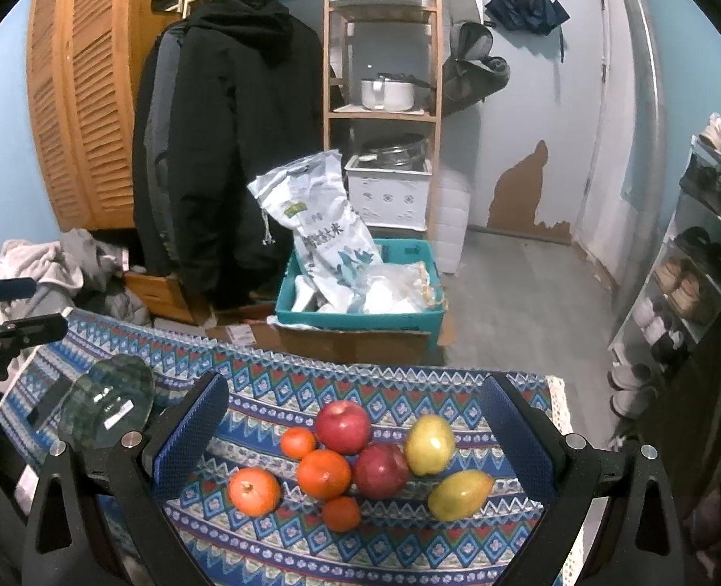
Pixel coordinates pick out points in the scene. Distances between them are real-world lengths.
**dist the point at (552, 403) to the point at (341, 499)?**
33.8 cm

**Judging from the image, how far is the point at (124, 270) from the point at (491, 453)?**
129.8 cm

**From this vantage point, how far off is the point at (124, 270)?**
94.3 cm

